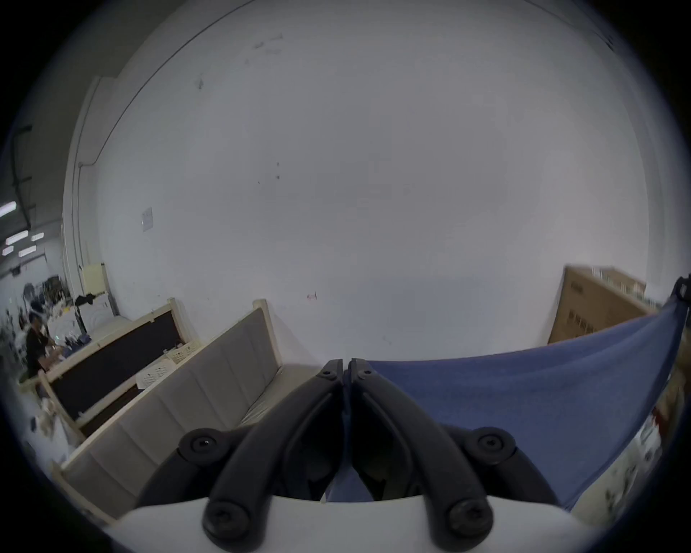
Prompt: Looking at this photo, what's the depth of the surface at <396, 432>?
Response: 2.1 inches

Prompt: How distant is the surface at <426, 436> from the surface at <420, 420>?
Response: 0.3 inches

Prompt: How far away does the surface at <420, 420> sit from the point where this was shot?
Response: 2.2 inches

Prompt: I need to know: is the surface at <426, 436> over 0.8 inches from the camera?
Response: yes

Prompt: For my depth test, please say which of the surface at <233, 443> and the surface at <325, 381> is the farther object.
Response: the surface at <325, 381>

